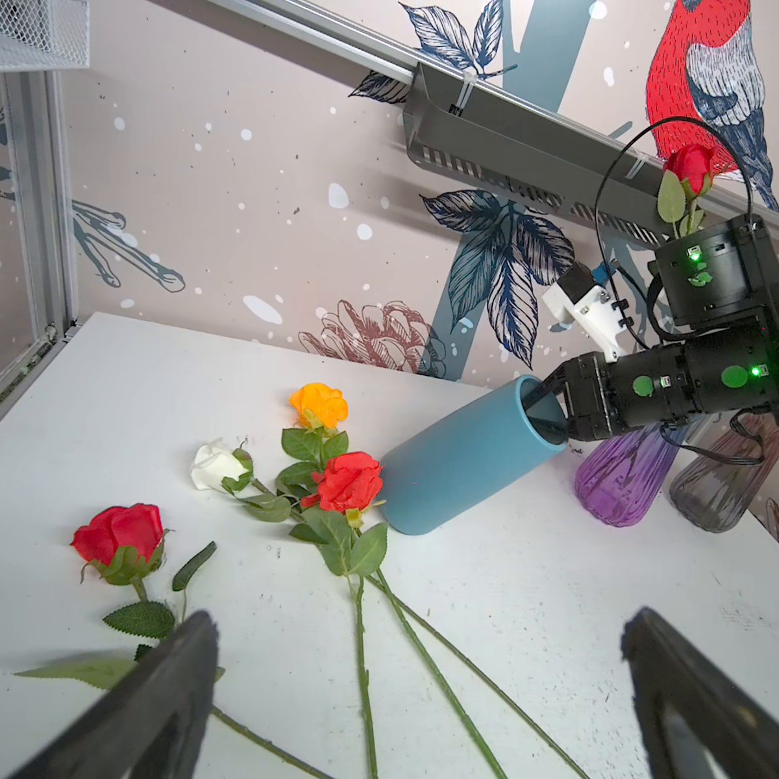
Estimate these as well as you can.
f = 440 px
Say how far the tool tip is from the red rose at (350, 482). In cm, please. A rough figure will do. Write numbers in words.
Thirty-five centimetres
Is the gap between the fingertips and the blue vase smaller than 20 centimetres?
No
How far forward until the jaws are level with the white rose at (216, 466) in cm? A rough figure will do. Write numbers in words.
Thirty centimetres
